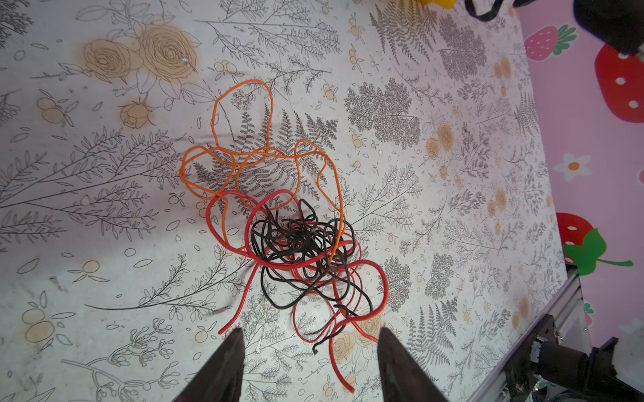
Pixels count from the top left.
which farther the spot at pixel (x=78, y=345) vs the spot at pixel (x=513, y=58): the spot at pixel (x=513, y=58)
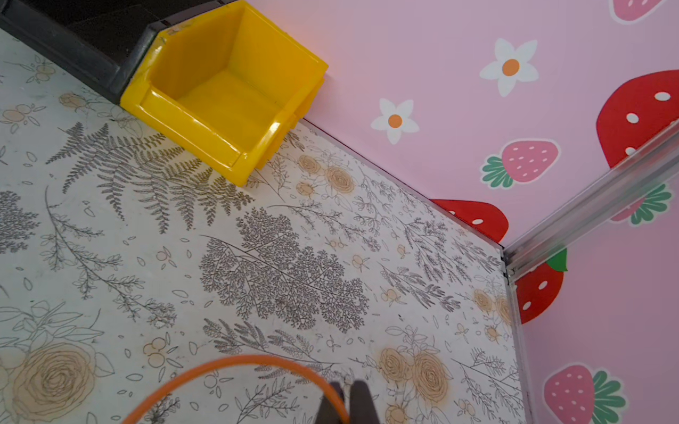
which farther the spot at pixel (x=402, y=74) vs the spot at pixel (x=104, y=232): the spot at pixel (x=402, y=74)
